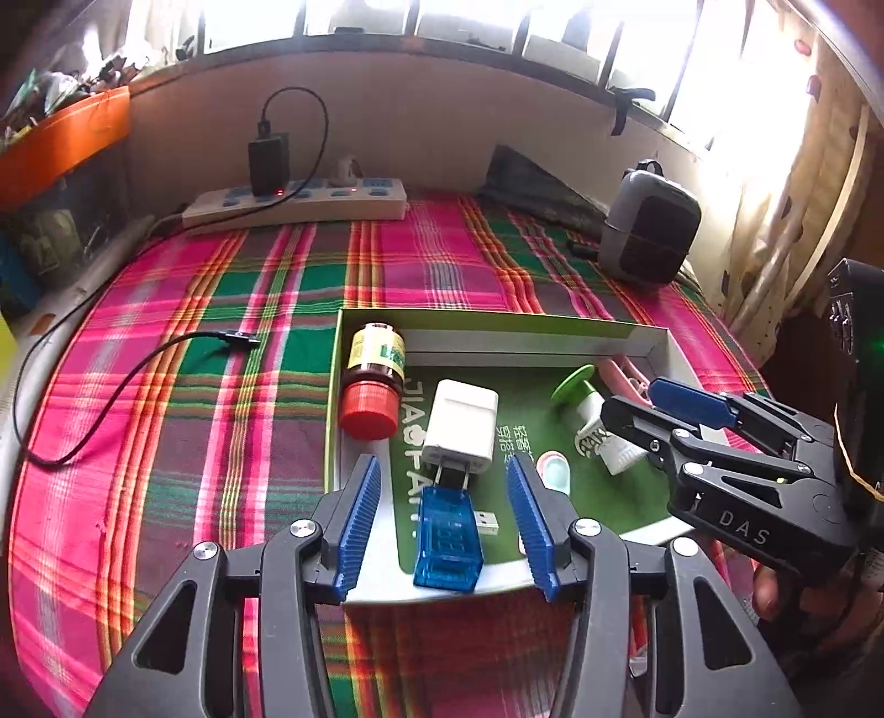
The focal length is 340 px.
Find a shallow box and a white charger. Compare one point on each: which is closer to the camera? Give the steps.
Shallow box: pixel (500, 330), depth ≈ 20.8 cm
White charger: pixel (461, 428), depth ≈ 16.2 cm
Compare the depths: 16.2 < 20.8
Closer: white charger
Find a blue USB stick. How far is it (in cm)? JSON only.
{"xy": [446, 543], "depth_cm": 10.9}
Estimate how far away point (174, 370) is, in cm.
17.4
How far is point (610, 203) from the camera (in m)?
0.456
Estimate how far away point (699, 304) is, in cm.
38.2
